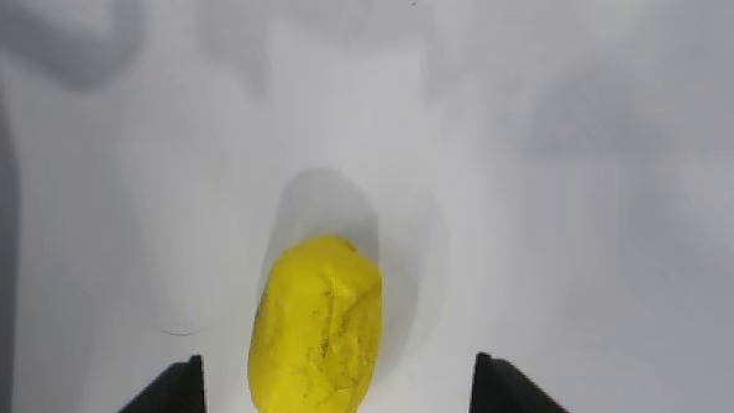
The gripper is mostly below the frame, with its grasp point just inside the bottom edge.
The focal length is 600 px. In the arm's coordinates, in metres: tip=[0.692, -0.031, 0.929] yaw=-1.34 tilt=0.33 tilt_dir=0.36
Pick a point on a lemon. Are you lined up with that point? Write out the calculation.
Lemon: at (316, 335)
Spot straight below the gripper: (341, 333)
Offset right in the picture ≈ -0.007 m
Offset up in the picture ≈ 0.000 m
Picture right, in the arm's axes = (cos(yaw), sin(yaw)) = (cos(-1.34), sin(-1.34)) = (0.229, -0.973)
Picture up, in the arm's axes = (-sin(yaw), cos(yaw)) = (0.973, 0.229)
Move = offset right · picture right + offset up · picture up = -0.007 · (0.229, -0.973) + 0.000 · (0.973, 0.229) = (-0.002, 0.007) m
New position = tip + move = (0.692, -0.031) + (-0.002, 0.007) = (0.690, -0.024) m
Length of the move = √((-0.002)² + 0.007²) = 0.007 m
Lined up (within 0.02 m)? 0.007 < 0.02, so yes
